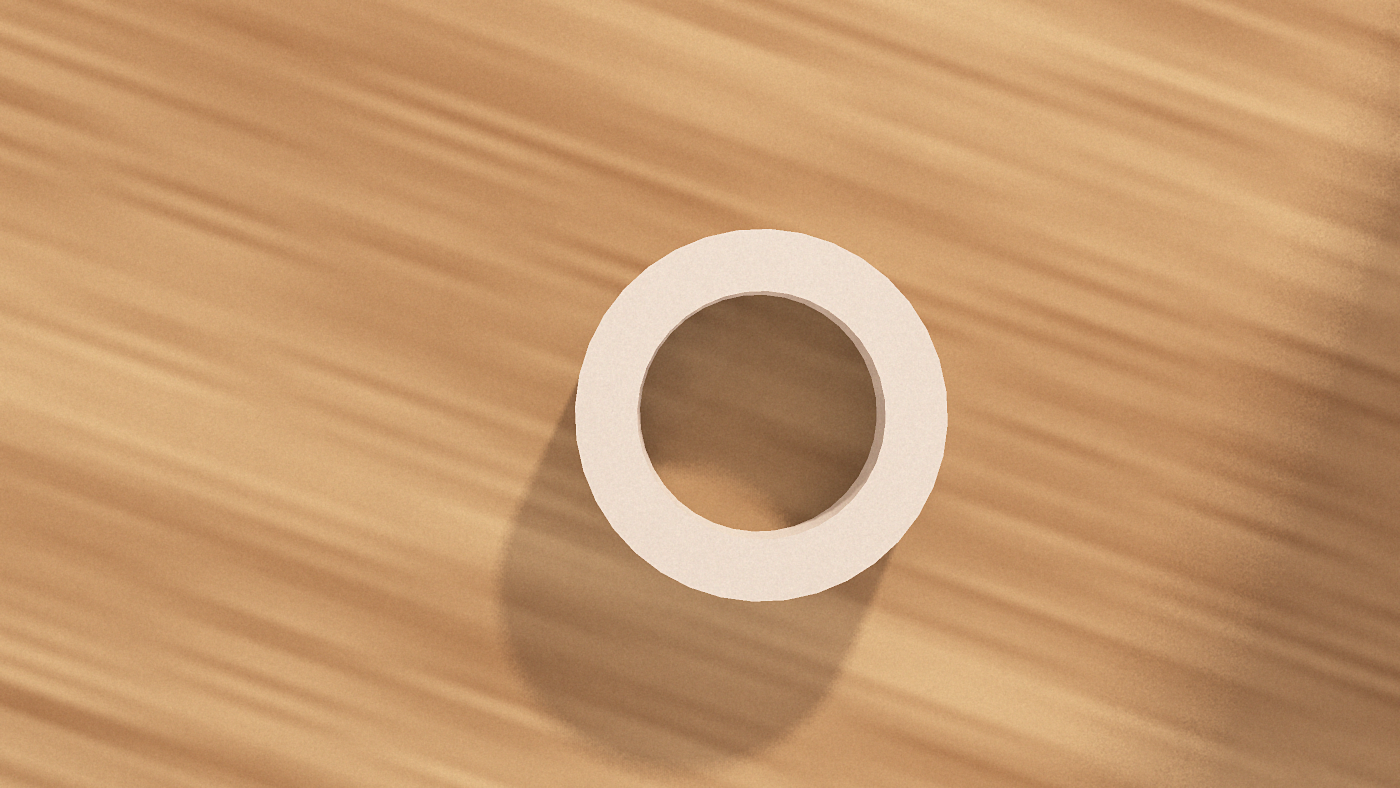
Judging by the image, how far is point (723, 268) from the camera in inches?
14.83

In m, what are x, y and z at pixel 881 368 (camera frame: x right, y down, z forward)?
(0.023, -0.003, 0.377)

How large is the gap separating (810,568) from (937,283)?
0.04 m

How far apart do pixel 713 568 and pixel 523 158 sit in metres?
0.06

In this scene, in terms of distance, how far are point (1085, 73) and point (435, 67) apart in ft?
0.29

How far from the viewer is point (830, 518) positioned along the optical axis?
377mm

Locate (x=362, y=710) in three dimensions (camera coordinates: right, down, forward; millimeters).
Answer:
(-46, 43, 396)

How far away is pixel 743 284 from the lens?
377 millimetres

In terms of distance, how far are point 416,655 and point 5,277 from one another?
7.5 centimetres

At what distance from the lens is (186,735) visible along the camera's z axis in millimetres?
396

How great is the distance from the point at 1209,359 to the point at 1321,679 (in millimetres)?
46

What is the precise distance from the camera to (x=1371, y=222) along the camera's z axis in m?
0.40

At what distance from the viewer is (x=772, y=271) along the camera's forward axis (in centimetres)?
37.7

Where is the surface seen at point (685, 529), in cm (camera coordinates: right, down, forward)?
(-0.2, 1.7, 37.7)

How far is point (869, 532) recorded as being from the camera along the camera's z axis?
377mm

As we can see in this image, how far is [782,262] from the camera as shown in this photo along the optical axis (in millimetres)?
377

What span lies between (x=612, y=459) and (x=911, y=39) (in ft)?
0.23

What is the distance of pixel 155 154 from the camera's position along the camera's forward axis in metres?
0.40
